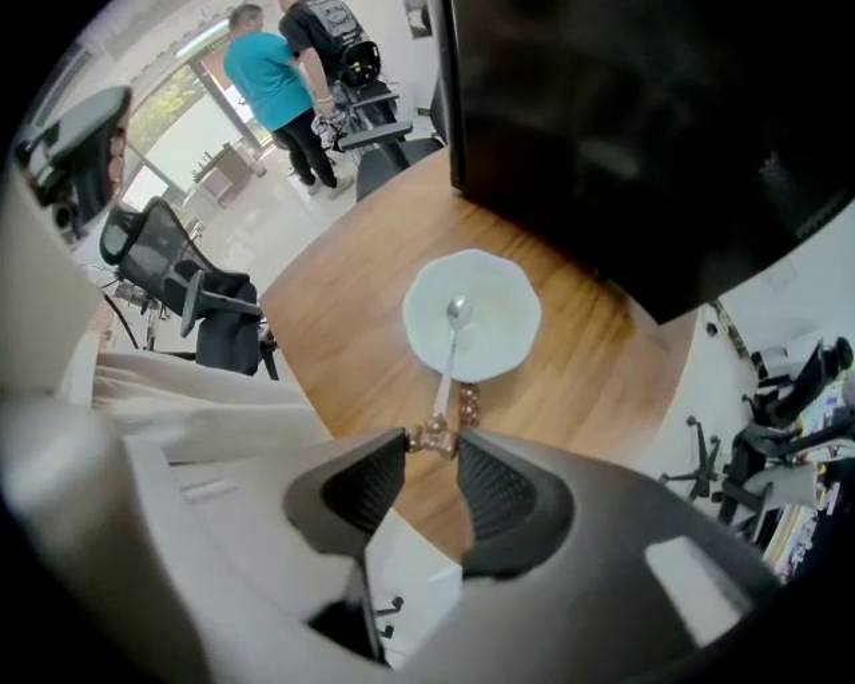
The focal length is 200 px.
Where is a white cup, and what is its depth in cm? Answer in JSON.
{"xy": [506, 311], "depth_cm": 14.5}
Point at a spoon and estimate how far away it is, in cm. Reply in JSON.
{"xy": [453, 352], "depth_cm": 14.4}
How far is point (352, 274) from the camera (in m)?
0.276
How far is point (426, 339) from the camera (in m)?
0.148
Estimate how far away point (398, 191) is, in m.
0.314
